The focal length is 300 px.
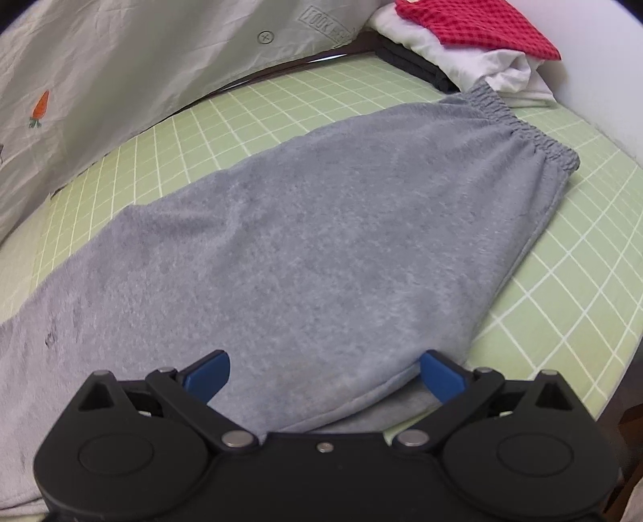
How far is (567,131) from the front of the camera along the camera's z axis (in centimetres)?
33.0

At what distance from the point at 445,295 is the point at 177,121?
1.658 feet

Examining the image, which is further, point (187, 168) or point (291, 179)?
point (187, 168)

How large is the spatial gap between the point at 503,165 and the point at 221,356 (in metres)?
0.296

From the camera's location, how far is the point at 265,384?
6.88 inches

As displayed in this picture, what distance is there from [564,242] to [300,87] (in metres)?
0.446

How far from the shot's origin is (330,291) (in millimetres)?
205

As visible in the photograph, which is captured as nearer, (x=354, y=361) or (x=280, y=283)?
(x=354, y=361)

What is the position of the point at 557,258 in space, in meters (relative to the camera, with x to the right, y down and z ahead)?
(0.204, -0.018, 0.211)

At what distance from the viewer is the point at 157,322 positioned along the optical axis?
209 mm

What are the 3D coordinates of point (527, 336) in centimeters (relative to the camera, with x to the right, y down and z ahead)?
(14.4, 4.2, 18.0)

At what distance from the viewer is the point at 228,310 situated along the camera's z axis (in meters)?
0.208

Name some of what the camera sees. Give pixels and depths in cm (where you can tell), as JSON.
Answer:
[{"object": "red checked cloth", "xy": [478, 28]}, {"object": "white grid", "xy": [542, 288], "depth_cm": 19.8}]

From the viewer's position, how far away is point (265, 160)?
0.285 m

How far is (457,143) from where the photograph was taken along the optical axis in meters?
0.278

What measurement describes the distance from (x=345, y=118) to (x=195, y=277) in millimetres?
273

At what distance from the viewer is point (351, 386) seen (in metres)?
0.166

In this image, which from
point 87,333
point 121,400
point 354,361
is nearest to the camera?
point 121,400
